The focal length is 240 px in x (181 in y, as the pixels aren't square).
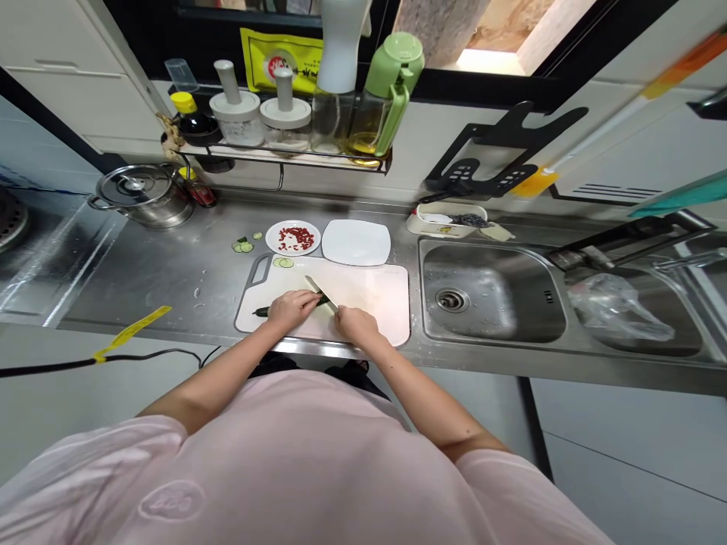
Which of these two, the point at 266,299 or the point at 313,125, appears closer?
the point at 313,125

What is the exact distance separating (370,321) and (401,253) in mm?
310

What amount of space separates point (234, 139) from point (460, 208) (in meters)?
0.586

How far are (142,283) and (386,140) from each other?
662mm

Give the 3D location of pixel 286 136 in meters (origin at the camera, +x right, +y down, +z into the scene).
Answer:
(-0.131, -0.312, 0.389)

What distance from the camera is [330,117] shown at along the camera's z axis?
360 millimetres

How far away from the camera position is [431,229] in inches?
27.59

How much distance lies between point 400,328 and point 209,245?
0.561m

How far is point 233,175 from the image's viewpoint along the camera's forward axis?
56.9cm

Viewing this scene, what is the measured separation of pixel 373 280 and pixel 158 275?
54.8 cm

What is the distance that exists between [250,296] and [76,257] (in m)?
0.487

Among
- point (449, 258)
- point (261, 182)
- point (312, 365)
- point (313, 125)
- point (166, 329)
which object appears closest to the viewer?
point (313, 125)

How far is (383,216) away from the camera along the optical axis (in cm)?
70.6

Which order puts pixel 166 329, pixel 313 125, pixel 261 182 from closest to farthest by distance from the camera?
pixel 313 125 < pixel 166 329 < pixel 261 182

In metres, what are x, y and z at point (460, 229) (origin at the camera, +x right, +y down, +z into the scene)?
(0.250, -0.153, 0.706)

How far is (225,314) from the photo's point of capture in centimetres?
50.7

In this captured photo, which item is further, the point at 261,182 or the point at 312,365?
the point at 312,365

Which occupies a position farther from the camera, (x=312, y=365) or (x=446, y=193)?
(x=312, y=365)

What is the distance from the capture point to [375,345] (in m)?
0.416

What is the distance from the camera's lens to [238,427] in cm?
21.0

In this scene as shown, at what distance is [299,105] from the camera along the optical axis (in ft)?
1.123

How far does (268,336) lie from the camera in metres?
0.421

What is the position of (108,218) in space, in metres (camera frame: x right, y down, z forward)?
(-0.708, -0.202, 0.538)
